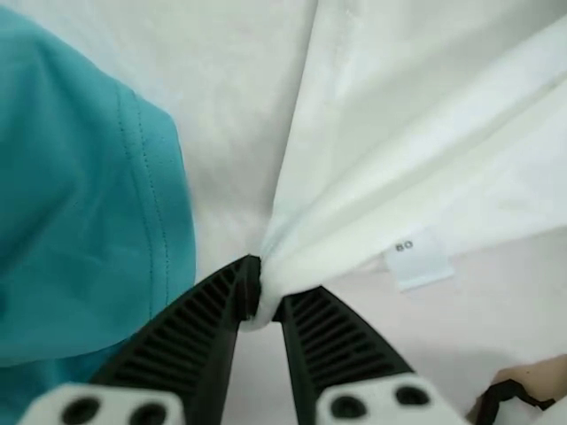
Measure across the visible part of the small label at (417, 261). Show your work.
Actual size ≈ 2.6 cm
Opposite edges: (392, 274), (445, 247)
Size in the image = √((445 − 392)² + (274 − 247)²) = 59 px
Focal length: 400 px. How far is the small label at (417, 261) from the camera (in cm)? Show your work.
Distance from the camera = focal length × actual size / size in the image = 400 × 2.6 / 59 = 17.6 cm
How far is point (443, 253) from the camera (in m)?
0.178
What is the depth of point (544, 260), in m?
0.183
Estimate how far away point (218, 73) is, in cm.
15.6
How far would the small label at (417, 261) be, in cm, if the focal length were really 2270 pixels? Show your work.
Distance from the camera = focal length × actual size / size in the image = 2270 × 2.6 / 59 = 100.0 cm
